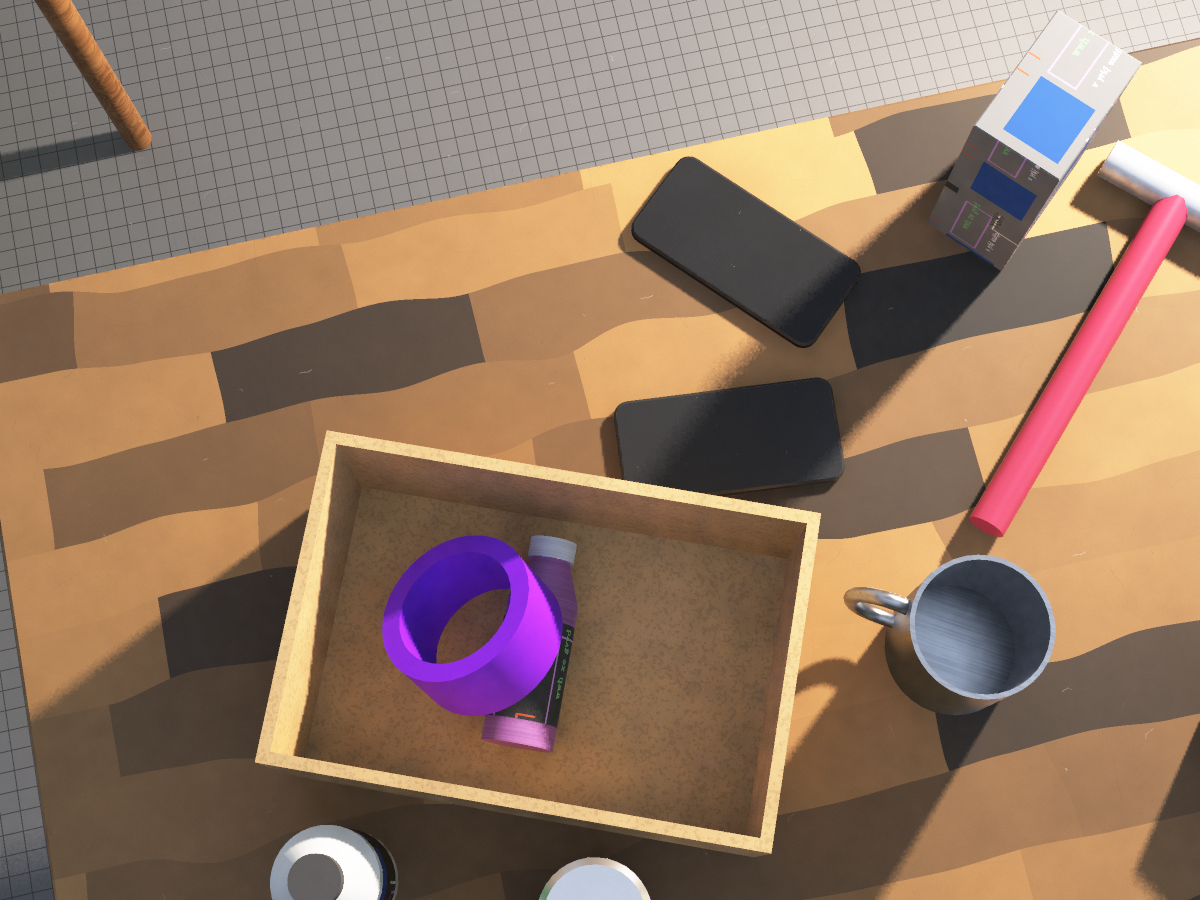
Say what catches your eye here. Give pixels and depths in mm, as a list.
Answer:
- box (1031, 138): 1069 mm

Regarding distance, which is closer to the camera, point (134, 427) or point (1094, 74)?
point (1094, 74)

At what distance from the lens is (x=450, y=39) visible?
191.9 centimetres

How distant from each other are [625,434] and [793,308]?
14.4 cm

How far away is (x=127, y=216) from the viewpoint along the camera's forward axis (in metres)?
1.871

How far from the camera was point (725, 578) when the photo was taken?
1165mm

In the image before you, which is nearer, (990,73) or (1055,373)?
(1055,373)

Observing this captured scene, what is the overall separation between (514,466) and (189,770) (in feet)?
0.978

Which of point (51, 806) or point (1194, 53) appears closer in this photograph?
point (51, 806)

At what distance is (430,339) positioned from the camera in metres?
1.208

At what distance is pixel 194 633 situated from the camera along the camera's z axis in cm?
116.0

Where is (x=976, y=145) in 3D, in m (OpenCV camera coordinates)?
(0.231, -0.187, 1.090)

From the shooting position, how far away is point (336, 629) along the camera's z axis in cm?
115.7

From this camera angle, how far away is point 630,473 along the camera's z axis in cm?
117.6

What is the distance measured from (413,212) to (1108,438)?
49.6 centimetres

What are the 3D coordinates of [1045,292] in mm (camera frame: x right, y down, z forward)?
(304, -108, 1215)

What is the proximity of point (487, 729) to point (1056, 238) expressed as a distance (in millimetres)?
514

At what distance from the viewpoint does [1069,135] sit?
1069mm
